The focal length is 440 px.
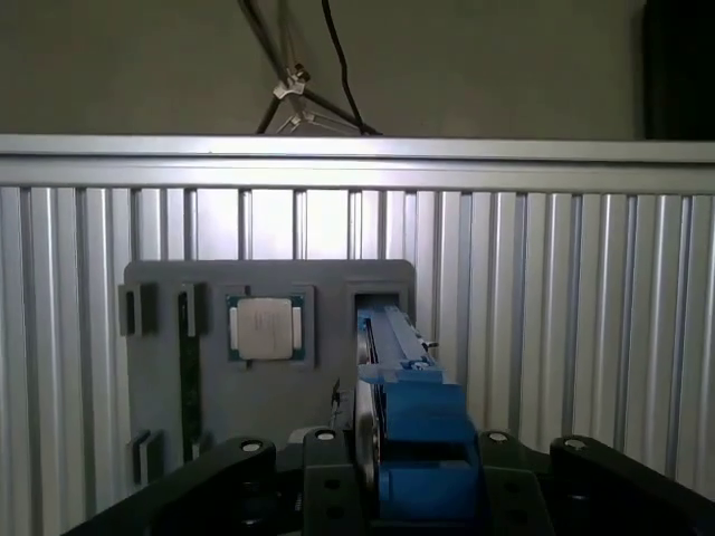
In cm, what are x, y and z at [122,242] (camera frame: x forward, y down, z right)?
(31.7, -2.3, -16.9)

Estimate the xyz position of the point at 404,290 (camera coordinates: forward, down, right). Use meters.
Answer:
(0.303, 0.011, 0.033)

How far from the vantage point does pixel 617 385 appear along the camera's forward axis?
12.81 inches

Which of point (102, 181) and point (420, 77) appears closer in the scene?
point (102, 181)

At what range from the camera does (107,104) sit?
3.618ft

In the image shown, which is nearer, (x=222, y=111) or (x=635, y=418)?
(x=635, y=418)

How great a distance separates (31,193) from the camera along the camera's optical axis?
316 mm

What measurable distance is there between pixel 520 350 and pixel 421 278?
0.09 m

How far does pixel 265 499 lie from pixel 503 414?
0.26 meters

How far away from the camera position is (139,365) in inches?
12.34

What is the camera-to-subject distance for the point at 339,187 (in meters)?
0.32

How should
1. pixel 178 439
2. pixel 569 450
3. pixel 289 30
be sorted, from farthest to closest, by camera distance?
pixel 289 30 → pixel 178 439 → pixel 569 450

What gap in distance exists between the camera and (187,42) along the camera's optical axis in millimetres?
1098

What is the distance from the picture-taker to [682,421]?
1.067 ft

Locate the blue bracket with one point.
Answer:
(416, 440)

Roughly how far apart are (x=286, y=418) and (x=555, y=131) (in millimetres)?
1070

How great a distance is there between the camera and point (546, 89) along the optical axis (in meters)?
1.11

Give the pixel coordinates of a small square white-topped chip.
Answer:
(265, 331)

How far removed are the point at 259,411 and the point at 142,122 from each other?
1035 millimetres
